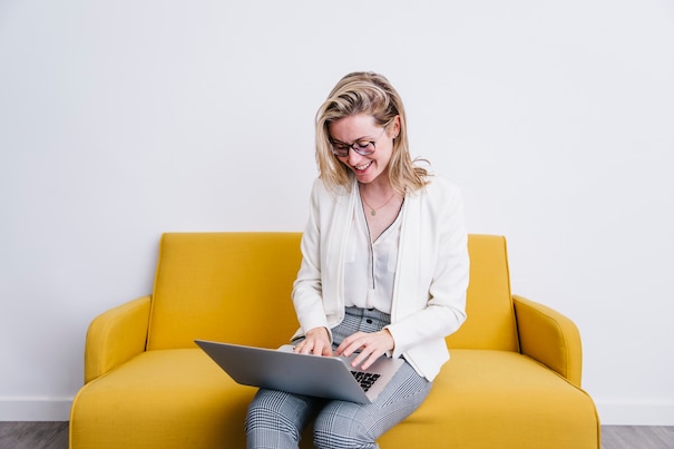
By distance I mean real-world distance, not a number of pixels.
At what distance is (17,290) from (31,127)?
675mm

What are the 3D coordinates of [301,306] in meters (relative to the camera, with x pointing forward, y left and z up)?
(1.52, 0.10, -0.24)

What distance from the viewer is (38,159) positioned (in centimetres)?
219

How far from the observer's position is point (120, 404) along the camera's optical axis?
1463mm

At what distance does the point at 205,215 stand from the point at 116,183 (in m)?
0.39

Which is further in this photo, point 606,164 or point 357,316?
point 606,164

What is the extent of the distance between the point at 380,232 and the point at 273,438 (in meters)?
0.64

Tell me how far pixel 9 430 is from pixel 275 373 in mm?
1558

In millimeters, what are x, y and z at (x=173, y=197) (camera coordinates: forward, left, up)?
(2192, 673, 110)

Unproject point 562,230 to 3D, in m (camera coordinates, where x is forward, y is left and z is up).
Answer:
(2.19, -0.93, -0.02)

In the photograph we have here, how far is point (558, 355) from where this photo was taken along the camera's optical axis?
164cm

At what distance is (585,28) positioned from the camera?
215cm

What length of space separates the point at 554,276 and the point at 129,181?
180 centimetres

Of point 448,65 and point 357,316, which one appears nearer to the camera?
point 357,316

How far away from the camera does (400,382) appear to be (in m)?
1.33

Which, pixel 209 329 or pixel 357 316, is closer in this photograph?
pixel 357 316

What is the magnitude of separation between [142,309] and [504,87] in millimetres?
1649

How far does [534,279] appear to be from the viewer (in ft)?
7.23

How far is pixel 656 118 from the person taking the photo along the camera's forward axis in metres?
2.17

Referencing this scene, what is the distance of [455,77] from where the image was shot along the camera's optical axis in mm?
2155

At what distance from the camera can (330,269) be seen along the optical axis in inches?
60.0
